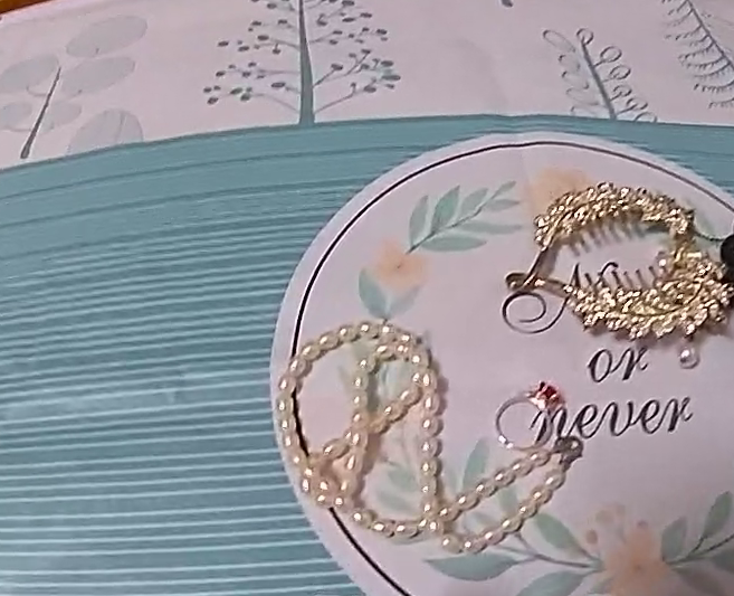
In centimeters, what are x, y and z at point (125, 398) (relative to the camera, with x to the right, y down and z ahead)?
(-7.8, 2.9, 20.9)

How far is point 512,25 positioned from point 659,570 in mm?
261

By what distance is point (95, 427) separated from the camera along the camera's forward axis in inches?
8.05

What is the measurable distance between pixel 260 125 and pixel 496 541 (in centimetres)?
18.9

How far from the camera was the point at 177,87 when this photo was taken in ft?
0.976

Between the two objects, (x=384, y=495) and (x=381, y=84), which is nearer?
(x=384, y=495)

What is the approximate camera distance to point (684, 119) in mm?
280

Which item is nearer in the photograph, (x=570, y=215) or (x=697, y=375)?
(x=697, y=375)

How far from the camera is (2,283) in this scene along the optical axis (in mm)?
241

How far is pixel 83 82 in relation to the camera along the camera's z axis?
30.8 centimetres

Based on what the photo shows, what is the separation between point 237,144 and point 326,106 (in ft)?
0.133

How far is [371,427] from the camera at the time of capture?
19.7 cm

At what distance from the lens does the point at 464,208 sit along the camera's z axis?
24.8 centimetres

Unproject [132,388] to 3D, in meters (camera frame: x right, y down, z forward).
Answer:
(-0.076, 0.026, 0.211)

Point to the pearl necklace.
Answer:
(390,442)

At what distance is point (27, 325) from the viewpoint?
0.228m

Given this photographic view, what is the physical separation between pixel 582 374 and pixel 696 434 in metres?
0.042

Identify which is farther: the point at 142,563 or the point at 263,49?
the point at 263,49
